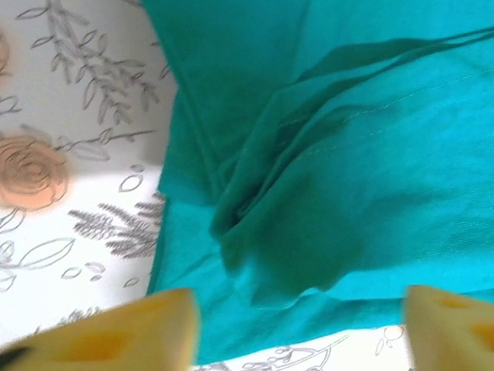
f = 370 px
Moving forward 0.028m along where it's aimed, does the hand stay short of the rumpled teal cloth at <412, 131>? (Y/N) Y
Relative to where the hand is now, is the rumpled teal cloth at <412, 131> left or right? right
